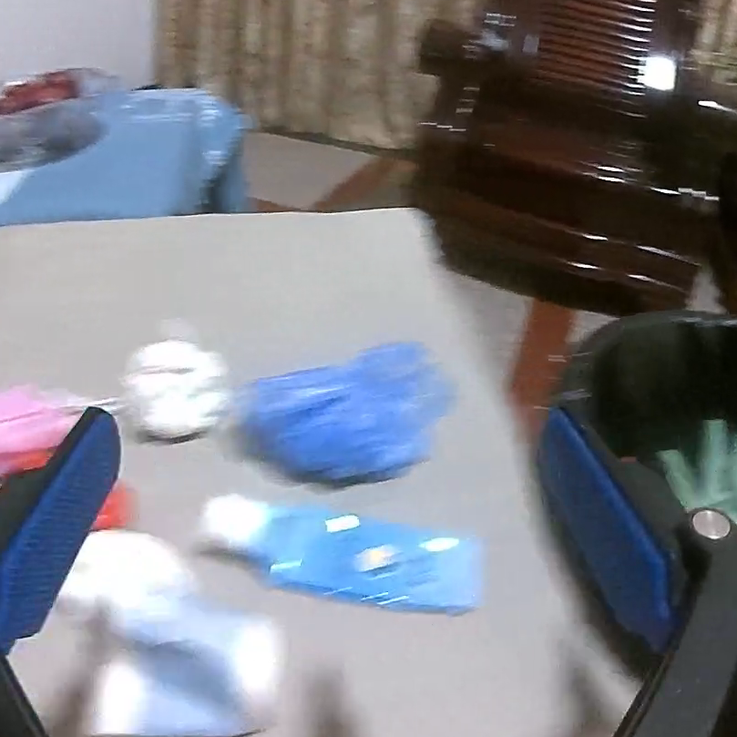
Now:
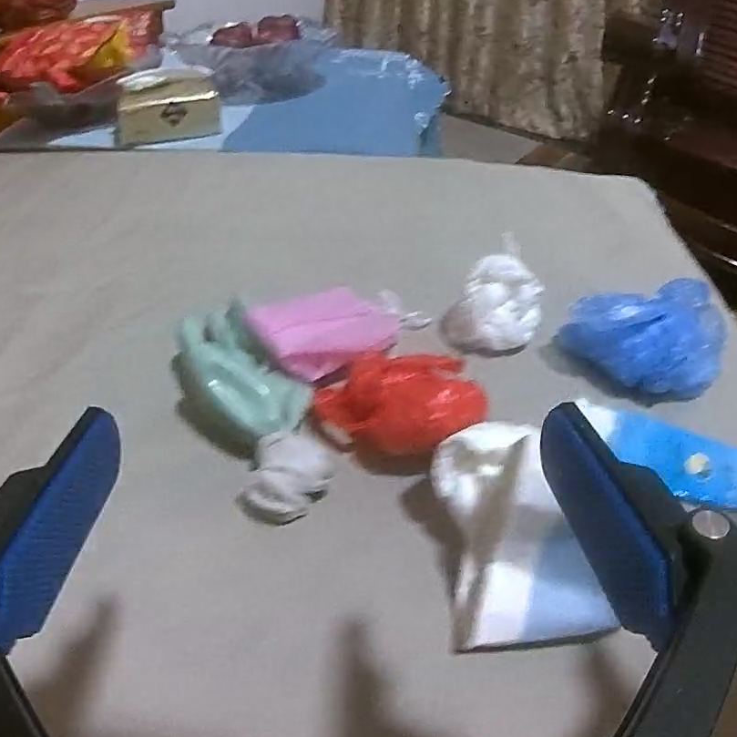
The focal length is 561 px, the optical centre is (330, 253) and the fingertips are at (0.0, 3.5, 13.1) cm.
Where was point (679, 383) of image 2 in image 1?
[364, 467]
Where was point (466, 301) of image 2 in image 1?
[130, 393]
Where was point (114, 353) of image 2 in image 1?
out of view
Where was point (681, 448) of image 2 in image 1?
[353, 542]
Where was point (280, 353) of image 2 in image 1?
out of view
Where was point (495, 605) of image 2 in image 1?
[106, 707]
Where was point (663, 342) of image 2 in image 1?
[339, 426]
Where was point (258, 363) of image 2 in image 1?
out of view
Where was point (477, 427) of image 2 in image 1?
[103, 536]
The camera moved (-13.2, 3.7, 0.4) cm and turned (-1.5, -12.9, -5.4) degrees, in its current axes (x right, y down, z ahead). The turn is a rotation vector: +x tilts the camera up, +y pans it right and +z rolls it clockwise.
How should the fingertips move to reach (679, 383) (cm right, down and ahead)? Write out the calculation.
In image 1: (364, 467)
Lens distortion: too large to triangulate
Depth ≈ 27.5 cm
Right of the camera ≈ 20.4 cm
Down from the camera ≈ 7.6 cm
Offset = (right, down, depth) - fingertips = (20.4, 7.6, 27.5) - (0.0, 3.5, 13.1) = (20.4, 4.1, 14.4) cm
If I closed now, would that point be between the fingertips? no
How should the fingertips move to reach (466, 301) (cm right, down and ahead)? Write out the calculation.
In image 1: (130, 393)
Lens distortion: too large to triangulate
Depth ≈ 32.2 cm
Right of the camera ≈ 8.0 cm
Down from the camera ≈ 2.8 cm
Offset = (right, down, depth) - fingertips = (8.0, 2.8, 32.2) - (0.0, 3.5, 13.1) = (8.0, -0.7, 19.1) cm
If I closed now, would that point be between the fingertips? no
